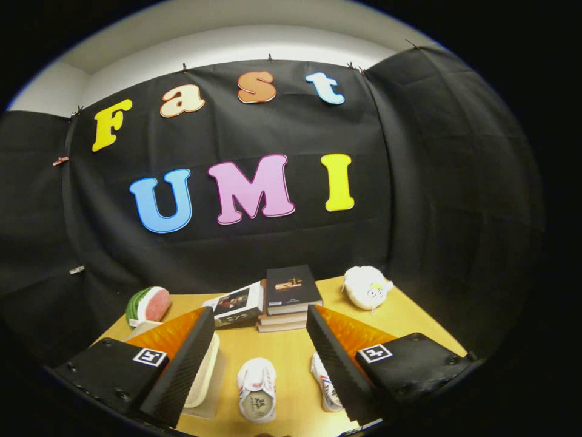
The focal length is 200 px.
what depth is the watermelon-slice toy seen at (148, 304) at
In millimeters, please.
roughly 523mm
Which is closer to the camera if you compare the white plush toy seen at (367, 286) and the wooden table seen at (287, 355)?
the wooden table
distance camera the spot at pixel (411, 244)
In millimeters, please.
roughly 938mm
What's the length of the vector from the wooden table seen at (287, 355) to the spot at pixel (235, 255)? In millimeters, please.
roughly 591mm
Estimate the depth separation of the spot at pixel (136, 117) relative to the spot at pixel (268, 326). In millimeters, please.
roughly 168mm
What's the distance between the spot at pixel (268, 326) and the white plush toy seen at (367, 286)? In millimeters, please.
roughly 341mm
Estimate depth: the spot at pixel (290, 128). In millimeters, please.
roughly 848mm
